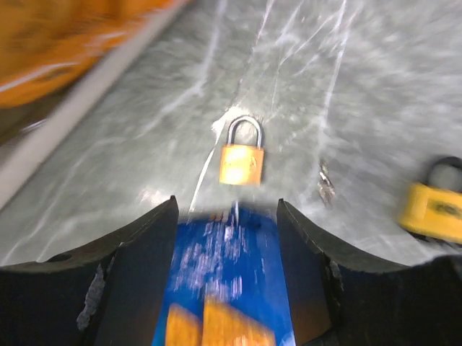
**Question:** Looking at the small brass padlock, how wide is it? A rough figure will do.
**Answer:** ~4cm.

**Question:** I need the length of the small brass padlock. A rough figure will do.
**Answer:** ~6cm.

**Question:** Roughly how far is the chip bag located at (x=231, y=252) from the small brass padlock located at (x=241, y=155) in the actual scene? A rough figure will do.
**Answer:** ~8cm.

